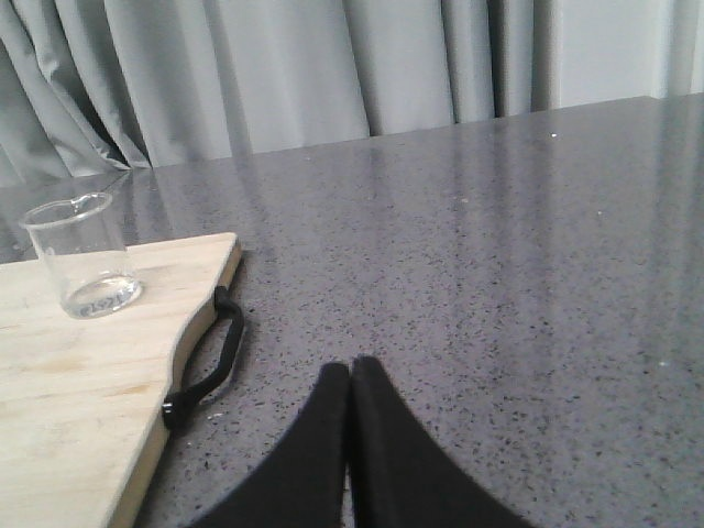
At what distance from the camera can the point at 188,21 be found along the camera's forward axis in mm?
659

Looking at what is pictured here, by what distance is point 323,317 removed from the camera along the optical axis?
1.011 ft

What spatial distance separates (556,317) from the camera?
276 mm

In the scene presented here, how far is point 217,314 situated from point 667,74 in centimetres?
61.9

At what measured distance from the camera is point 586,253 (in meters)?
0.334

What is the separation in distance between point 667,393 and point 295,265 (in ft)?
0.776

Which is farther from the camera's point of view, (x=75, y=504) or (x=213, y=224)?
(x=213, y=224)

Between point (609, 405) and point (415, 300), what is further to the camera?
point (415, 300)

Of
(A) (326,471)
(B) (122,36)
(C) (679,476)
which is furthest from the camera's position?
(B) (122,36)

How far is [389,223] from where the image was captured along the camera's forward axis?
42.5cm

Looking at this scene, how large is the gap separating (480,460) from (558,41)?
0.595 metres

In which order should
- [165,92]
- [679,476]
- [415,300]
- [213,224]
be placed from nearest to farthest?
[679,476] < [415,300] < [213,224] < [165,92]

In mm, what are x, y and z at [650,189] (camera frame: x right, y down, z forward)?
(224, -48, 413)

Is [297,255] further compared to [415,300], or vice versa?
[297,255]

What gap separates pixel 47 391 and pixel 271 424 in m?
0.107

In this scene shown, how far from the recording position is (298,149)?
0.703m

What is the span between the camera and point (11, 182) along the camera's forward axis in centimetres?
73.0

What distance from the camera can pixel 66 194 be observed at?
652mm

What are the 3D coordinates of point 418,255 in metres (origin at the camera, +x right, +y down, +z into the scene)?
(0.042, 0.002, 0.365)

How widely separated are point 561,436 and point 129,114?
657 mm

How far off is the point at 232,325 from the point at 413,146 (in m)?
0.400

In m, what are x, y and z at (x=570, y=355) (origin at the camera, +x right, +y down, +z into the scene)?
(0.098, 0.047, 0.247)

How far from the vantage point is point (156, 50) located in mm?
662
